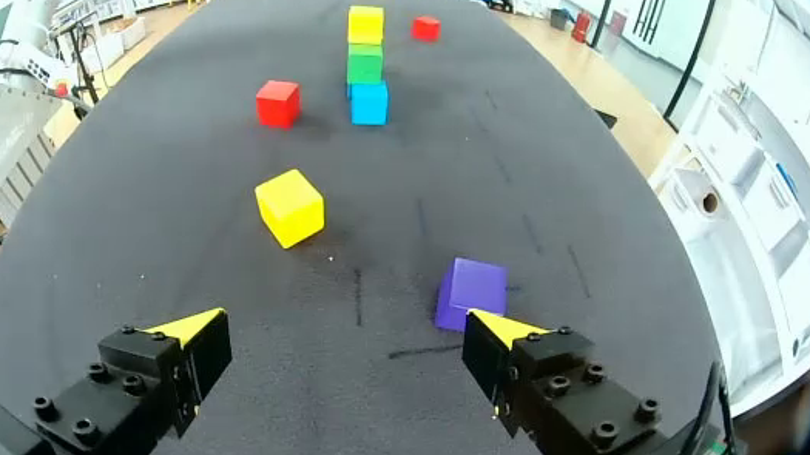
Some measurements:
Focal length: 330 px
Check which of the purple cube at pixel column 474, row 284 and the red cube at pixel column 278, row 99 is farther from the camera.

The red cube

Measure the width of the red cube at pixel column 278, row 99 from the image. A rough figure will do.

4 cm

